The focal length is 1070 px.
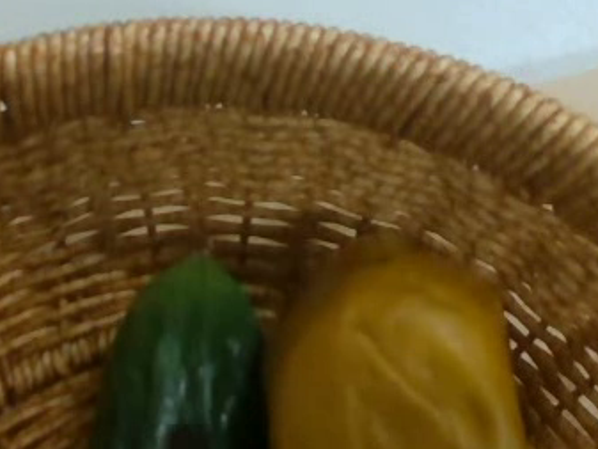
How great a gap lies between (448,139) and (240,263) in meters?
0.066

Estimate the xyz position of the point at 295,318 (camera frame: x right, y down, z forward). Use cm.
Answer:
(-0.1, 1.8, 20.8)

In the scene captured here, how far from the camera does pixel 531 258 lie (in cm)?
22.3

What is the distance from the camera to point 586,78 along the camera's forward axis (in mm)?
292

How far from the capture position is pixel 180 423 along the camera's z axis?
21.0cm

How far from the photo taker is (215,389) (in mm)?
214

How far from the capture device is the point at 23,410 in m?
0.248

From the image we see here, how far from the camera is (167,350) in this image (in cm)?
21.8

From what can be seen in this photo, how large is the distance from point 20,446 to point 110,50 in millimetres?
100

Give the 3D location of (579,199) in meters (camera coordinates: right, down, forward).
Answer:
(0.052, -0.004, 0.202)

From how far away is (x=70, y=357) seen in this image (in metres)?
0.251

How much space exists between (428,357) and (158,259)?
0.080 metres

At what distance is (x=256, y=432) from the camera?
213 millimetres

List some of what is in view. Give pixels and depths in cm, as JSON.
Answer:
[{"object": "yellow-orange fruit", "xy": [405, 437], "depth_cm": 19.1}]

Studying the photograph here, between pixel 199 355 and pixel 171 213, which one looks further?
pixel 171 213

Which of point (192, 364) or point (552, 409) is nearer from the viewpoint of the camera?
point (192, 364)

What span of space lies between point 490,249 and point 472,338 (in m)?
0.034

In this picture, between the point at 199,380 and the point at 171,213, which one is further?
the point at 171,213
